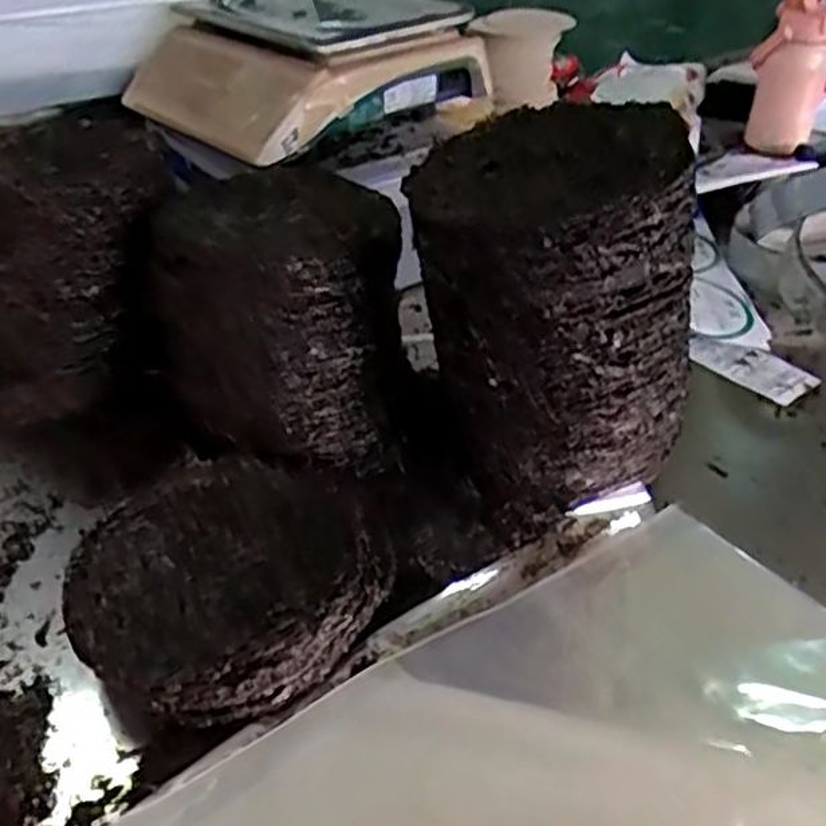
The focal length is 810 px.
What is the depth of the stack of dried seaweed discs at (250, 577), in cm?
58.4
